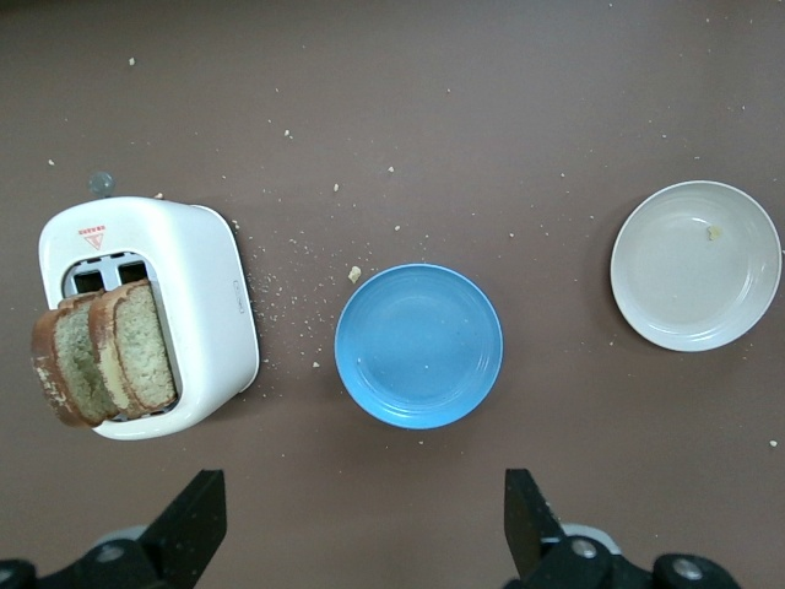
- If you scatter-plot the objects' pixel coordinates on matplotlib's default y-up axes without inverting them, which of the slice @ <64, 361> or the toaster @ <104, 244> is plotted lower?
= the toaster
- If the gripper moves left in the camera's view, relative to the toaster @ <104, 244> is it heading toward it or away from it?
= toward it
